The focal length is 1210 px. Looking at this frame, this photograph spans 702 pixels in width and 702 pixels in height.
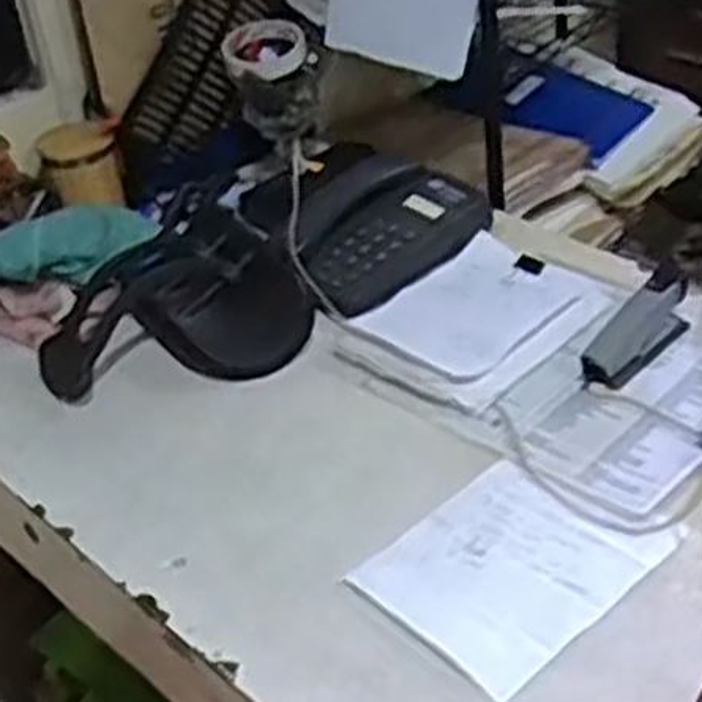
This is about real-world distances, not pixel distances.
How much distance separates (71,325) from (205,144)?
1.079 feet

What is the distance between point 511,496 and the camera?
96.0 cm

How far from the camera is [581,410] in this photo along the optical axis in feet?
3.331

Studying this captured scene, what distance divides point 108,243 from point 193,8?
292mm

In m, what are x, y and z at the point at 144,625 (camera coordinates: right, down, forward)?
(-0.159, 0.211, 0.935)

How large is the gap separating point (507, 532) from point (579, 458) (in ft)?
0.326

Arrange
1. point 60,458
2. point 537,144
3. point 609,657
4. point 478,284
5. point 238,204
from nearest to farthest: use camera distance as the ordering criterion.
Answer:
point 609,657 → point 60,458 → point 478,284 → point 238,204 → point 537,144

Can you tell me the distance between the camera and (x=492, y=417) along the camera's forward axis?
3.431 feet

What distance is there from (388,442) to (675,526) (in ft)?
0.828

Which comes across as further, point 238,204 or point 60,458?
point 238,204

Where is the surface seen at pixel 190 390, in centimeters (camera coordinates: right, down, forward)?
(-15.0, 3.7, 112.9)

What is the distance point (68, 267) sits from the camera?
122.8 cm

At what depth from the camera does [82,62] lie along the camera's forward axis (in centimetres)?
133.0

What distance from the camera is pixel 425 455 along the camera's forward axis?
1.017 metres

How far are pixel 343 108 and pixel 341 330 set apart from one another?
64.8cm

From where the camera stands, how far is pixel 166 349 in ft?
3.852

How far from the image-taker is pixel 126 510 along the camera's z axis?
0.996 meters

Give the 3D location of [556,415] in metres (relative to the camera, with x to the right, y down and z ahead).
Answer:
(0.174, 0.055, 1.020)

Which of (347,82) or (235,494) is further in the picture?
(347,82)

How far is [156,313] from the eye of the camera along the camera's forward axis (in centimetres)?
115.5

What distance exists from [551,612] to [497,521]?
3.95 inches

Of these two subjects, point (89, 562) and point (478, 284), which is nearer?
point (89, 562)

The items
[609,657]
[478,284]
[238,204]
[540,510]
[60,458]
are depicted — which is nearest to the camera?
[609,657]
